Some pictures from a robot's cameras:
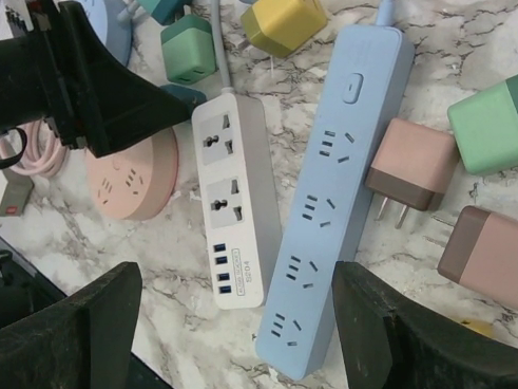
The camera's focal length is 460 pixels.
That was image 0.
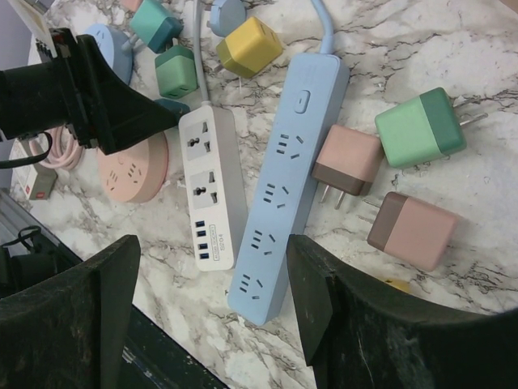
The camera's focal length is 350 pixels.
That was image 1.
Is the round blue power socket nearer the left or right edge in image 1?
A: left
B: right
A
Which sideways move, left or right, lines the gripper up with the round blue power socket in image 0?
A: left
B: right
A
